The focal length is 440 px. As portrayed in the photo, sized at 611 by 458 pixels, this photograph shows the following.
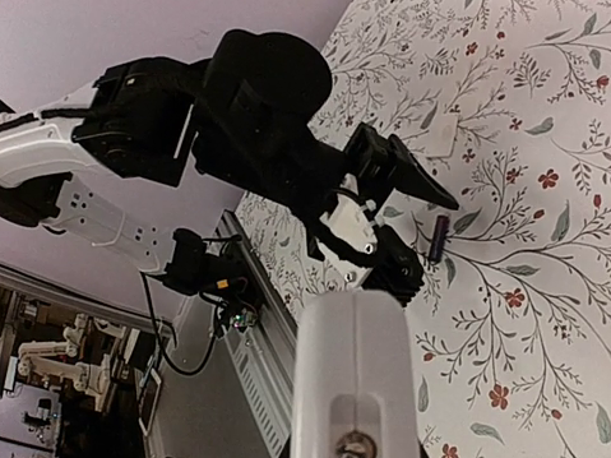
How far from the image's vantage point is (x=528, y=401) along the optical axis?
0.255 meters

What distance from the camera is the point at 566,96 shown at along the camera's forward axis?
0.301 meters

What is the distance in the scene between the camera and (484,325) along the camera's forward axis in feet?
1.015

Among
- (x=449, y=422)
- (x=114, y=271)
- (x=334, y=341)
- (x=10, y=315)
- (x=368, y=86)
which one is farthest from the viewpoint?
(x=10, y=315)

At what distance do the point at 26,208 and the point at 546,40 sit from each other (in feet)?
1.793

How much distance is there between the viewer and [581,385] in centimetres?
22.7

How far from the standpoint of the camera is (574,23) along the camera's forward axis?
1.012 ft

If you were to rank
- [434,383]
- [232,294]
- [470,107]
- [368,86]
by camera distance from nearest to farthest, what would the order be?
[434,383] < [470,107] < [368,86] < [232,294]

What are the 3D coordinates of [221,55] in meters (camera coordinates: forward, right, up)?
(0.223, -0.047, 0.094)

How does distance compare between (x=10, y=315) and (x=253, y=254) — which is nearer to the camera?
(x=253, y=254)

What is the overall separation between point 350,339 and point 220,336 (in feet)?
2.220

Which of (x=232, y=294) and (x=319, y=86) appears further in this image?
(x=232, y=294)

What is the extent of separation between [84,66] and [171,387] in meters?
0.644

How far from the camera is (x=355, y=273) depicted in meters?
0.280

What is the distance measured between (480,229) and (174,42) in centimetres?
62.9

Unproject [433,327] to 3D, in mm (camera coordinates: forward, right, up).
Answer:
(352, 107, -84)

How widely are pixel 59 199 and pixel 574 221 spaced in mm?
504

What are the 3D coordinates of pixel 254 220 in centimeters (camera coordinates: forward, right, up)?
(74.1, -8.7, 1.5)

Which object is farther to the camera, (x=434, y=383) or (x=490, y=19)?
(x=490, y=19)

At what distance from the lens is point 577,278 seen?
255 mm

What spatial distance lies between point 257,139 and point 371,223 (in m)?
0.099

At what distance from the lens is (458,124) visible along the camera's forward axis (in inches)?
15.86

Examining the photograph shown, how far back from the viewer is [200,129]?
0.911 feet
